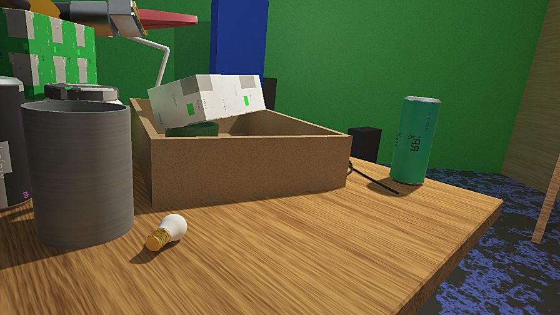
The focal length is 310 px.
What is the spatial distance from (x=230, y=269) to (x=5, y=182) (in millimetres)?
230

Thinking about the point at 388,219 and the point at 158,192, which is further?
the point at 388,219

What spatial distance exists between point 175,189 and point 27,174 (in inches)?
5.58

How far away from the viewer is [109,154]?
24.5 centimetres

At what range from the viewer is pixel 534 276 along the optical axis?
5.420ft

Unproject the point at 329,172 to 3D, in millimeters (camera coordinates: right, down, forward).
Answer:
(68, 20, 429)

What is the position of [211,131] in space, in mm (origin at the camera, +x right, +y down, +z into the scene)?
(-117, -44, 531)

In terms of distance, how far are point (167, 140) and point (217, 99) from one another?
0.512 ft

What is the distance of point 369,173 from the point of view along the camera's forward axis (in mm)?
530

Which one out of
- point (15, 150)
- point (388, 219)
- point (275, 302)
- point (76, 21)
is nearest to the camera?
point (275, 302)

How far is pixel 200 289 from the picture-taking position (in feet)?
0.709

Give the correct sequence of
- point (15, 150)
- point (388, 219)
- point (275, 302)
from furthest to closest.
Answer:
point (388, 219)
point (15, 150)
point (275, 302)

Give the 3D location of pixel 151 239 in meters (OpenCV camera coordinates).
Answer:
(-0.100, 0.064, 0.243)

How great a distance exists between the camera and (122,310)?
0.191m

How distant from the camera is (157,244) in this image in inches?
9.55

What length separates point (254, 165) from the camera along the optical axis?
371 mm

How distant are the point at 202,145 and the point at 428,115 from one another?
1.068 ft

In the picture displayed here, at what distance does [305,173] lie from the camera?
1.345ft

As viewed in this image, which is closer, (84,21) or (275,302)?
(275,302)

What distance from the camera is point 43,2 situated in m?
0.632

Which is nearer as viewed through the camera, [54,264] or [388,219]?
[54,264]

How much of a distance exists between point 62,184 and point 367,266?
248 mm

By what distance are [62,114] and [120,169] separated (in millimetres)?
59
